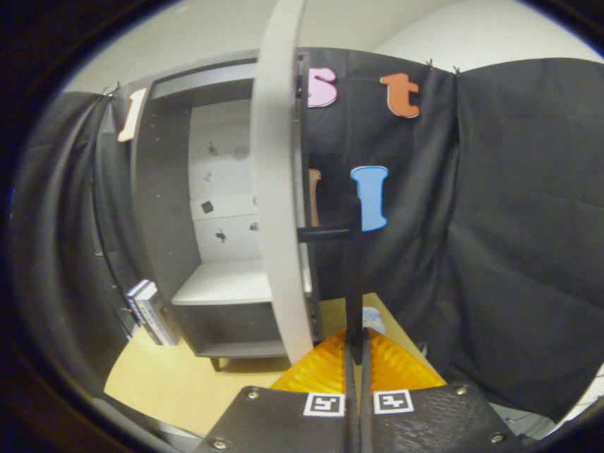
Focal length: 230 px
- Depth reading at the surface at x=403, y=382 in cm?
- 6.7 cm
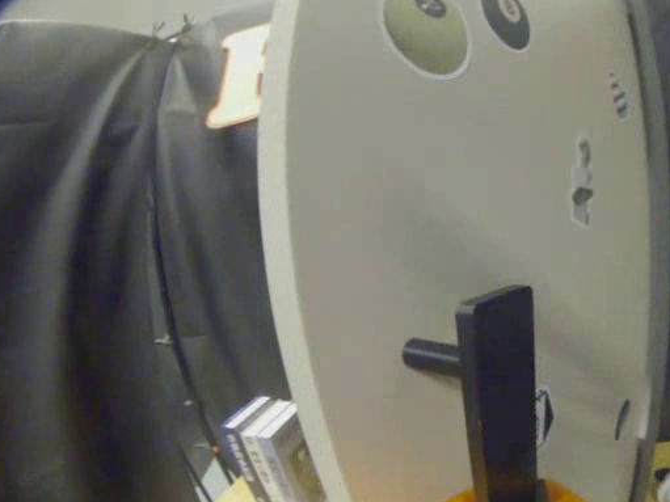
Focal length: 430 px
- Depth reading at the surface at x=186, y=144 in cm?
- 87.0 cm
